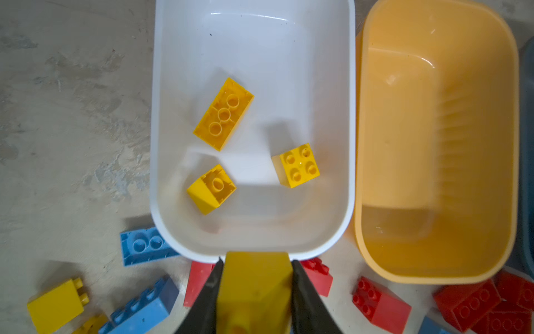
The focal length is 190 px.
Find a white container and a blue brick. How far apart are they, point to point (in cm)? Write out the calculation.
White container: at (282, 45), depth ~ 21.6 cm
Blue brick: at (145, 247), depth ~ 18.6 cm
Difference across the image ~ 24.9 cm
Depth difference = 21.6 - 18.6 = 3.0 cm
Total distance = sqrt(difference across the image**2 + depth difference**2) = sqrt(24.9**2 + 3.0**2) = 25.1 cm
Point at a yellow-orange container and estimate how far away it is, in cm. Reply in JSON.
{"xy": [436, 209], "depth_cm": 23.0}
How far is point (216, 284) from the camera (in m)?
0.08
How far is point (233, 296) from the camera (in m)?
0.07
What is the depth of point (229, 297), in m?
0.07
